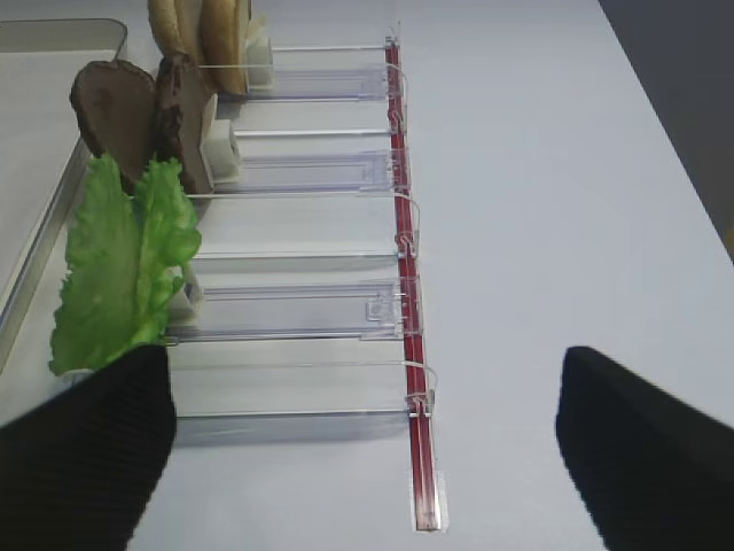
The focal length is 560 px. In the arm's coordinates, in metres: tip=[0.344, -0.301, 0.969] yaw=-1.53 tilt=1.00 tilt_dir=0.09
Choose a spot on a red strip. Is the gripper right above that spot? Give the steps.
Red strip: at (407, 289)
Where the gripper would land: (390, 526)
Gap right in the image ~ 0.013 m
Gap up in the image ~ 0.132 m
Image right, in the arm's axes = (cos(yaw), sin(yaw)) = (cos(-1.53), sin(-1.53)) = (0.041, -0.999)
Image up, in the arm's axes = (-sin(yaw), cos(yaw)) = (0.999, 0.041)
Move = gap right * image right + gap up * image up = 0.013 * (0.041, -0.999) + 0.132 * (0.999, 0.041) = (0.132, -0.008) m
Target = tip + move = (0.344, -0.301) + (0.132, -0.008) = (0.476, -0.309) m
Distance to move = sqrt(0.132**2 + (-0.008)**2) = 0.132 m
Lined up (within 0.02 m)? 0.132 >= 0.02, so no
